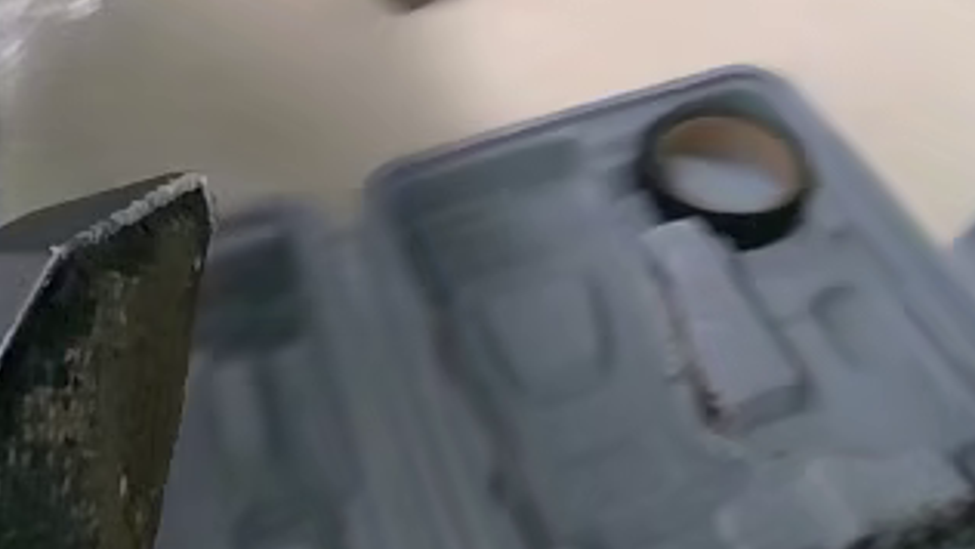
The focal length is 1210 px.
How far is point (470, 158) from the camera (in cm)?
30.7
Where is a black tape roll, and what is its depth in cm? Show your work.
Position in the image: (726, 168)
Opposite edges: (646, 141), (804, 203)
Span in pixels = √((804 - 646)² + (203 - 141)²) = 170 px
Actual span ≈ 4.2 cm
Depth = focal length × actual span / span in pixels = 1210 × 4.2 / 170 = 29.9 cm
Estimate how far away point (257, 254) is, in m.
0.29
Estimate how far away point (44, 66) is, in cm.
38.8
